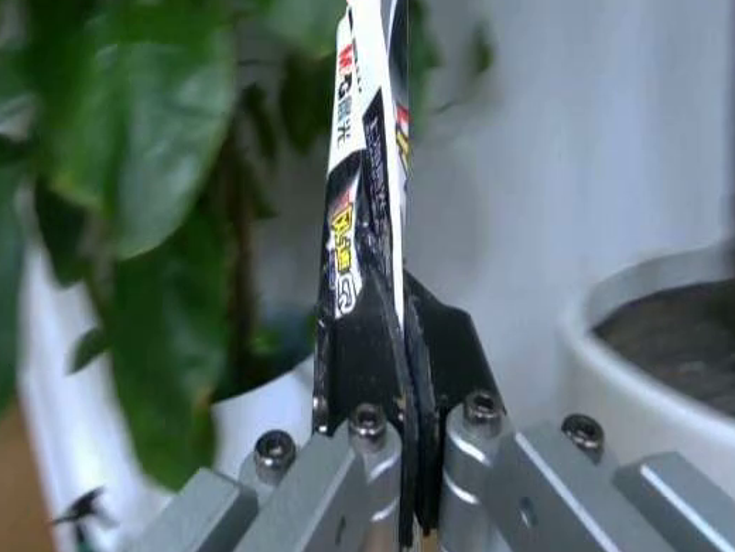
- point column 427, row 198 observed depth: 94.9 cm
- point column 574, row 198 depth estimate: 79.7 cm
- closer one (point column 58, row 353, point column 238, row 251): point column 238, row 251
